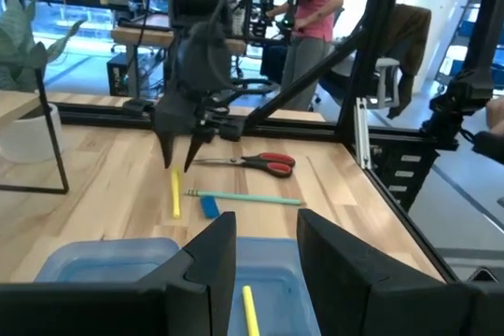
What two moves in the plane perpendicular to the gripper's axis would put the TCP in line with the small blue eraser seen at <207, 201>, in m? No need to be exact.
0.06 to the left; 0.14 down
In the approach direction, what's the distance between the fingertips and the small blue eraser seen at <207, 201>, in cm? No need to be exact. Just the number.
31
